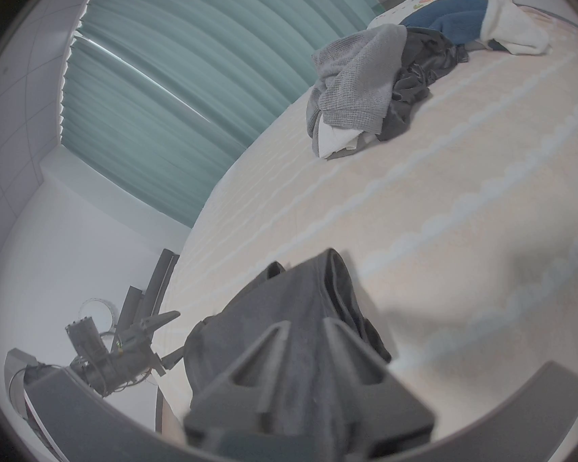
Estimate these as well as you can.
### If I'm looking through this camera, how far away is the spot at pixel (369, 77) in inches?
Roughly 6.1 inches.

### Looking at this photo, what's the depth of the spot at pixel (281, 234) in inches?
Roughly 10.4 inches.

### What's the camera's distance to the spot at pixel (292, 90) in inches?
Roughly 44.2 inches.

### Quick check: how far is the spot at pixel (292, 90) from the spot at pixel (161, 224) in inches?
Roughly 91.2 inches.

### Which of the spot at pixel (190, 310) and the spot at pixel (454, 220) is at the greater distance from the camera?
The spot at pixel (190, 310).

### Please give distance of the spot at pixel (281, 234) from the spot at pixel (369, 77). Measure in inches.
Roughly 9.6 inches.

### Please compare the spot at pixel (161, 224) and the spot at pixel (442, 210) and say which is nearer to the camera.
The spot at pixel (442, 210).

